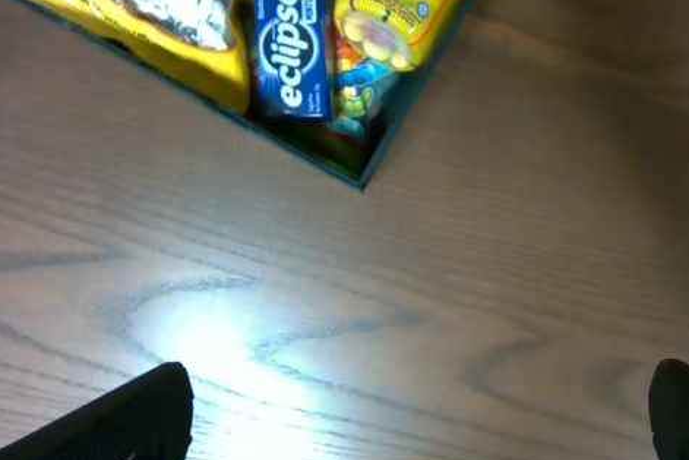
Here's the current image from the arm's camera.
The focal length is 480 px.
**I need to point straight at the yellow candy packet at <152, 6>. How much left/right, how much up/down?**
12.8 cm left, 7.3 cm up

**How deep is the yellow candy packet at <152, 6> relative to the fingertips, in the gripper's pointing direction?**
approximately 17.9 cm

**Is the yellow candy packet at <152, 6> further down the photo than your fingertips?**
no

